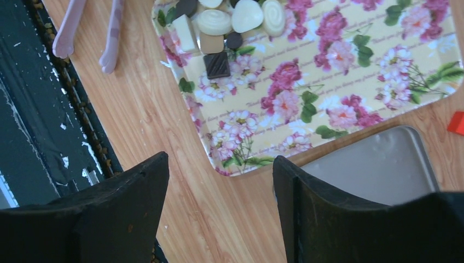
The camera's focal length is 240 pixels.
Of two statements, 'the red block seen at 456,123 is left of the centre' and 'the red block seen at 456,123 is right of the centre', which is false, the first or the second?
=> The first.
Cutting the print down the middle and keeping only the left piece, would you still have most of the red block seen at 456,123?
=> No.
